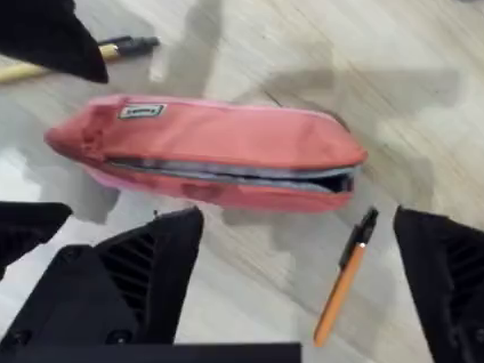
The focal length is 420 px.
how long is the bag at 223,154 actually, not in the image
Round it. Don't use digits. Twenty-two centimetres
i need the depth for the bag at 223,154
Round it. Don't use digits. Twenty-eight centimetres
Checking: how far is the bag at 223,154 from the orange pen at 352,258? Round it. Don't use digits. Seventeen centimetres
